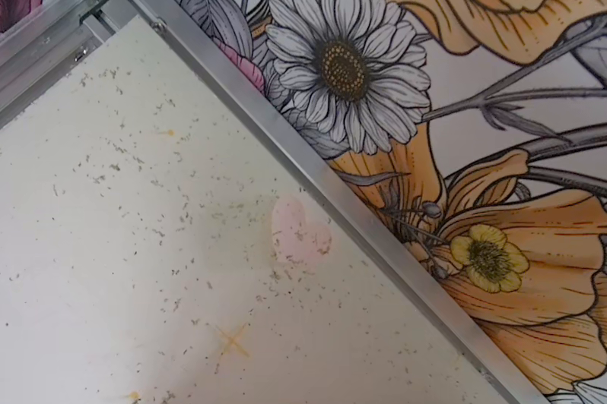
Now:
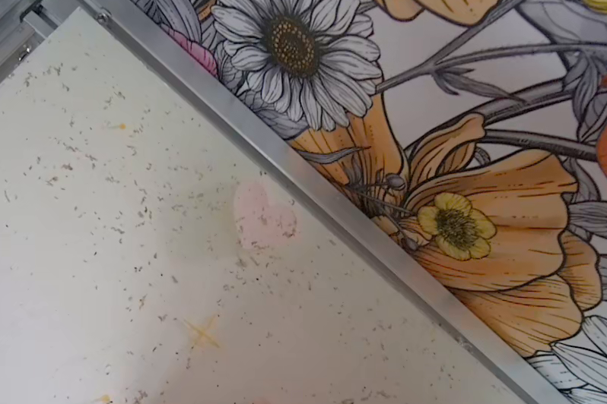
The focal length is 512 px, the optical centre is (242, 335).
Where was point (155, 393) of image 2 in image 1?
[183, 395]
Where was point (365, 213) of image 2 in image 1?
[397, 238]
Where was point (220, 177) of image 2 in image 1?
[260, 190]
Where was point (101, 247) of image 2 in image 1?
[141, 248]
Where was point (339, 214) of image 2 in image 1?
[372, 236]
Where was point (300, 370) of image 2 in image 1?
[324, 386]
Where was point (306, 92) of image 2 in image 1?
[351, 115]
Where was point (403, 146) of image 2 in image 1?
[443, 175]
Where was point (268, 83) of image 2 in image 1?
[314, 104]
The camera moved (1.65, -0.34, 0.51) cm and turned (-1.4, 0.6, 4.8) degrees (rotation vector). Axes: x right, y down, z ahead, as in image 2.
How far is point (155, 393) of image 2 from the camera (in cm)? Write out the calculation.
Match in image 1: (183, 395)
Lens distortion: small
With the camera's turn undone = (183, 395) rotated by (1.4, -0.6, -4.8) degrees = (182, 387)
Shift in x = 182 − 155 = 27 px
Pixels from centre = 182 − 242 = -60 px
Depth = (focal length × move right − pixels from centre × move ahead) ÷ shift = (512 × 1.65 − (-60) × 0.51) ÷ 27 = (844.8 − (-30.6)) ÷ 27 = 875.4 ÷ 27 = 32.4 cm
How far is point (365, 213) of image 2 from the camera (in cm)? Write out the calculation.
Match in image 1: (397, 238)
Lens distortion: small, but non-square pixels can throw off triangulation
Estimated depth ≈ 39.7 cm
